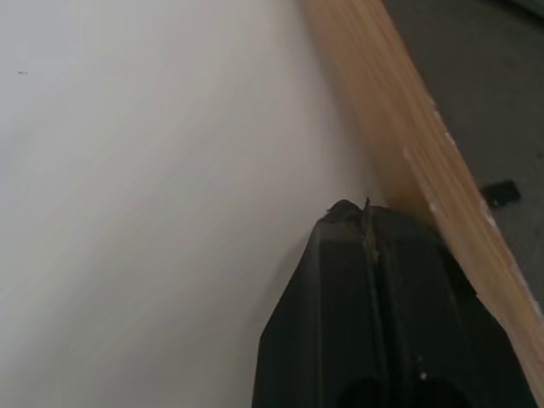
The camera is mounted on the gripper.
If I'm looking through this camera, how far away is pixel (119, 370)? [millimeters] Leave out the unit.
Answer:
102
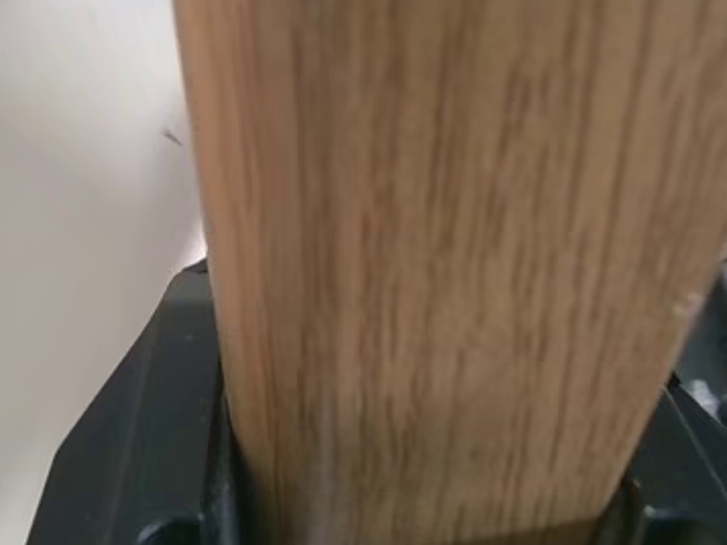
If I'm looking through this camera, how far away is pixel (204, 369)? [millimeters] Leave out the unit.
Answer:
69
